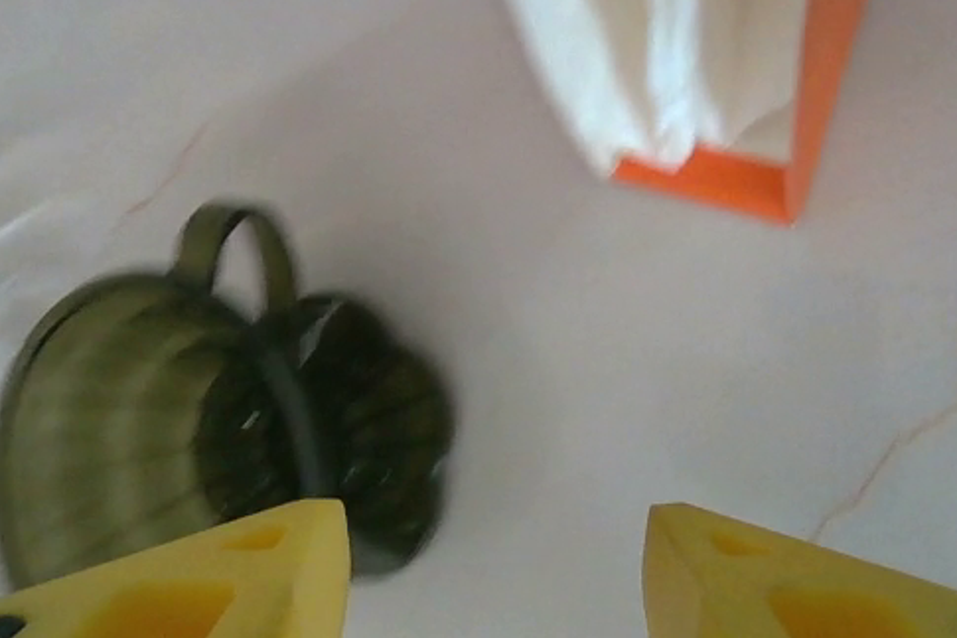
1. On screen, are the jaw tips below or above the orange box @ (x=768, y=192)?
below
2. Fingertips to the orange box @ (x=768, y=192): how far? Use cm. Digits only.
14.7
